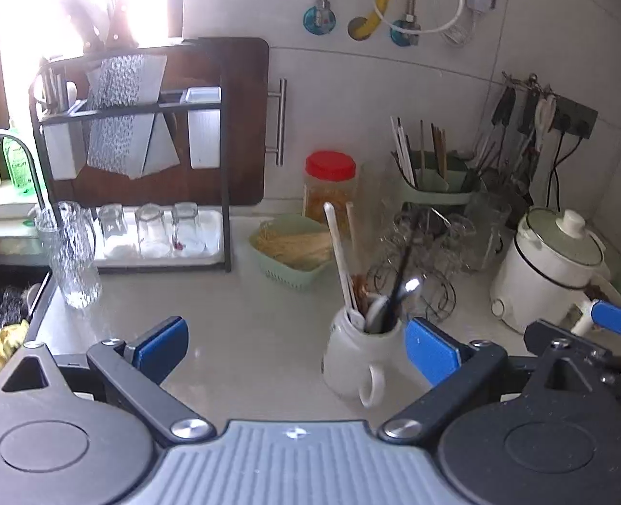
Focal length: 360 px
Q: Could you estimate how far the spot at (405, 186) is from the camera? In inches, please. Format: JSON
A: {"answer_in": 25.7}
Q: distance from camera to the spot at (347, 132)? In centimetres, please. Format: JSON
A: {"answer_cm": 67.5}
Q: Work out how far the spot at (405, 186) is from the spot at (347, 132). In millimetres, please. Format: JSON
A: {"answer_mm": 155}
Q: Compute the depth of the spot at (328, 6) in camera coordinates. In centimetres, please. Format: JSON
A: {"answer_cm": 49.8}
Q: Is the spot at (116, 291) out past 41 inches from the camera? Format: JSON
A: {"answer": false}
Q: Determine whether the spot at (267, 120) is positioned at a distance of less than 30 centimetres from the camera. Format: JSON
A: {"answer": false}
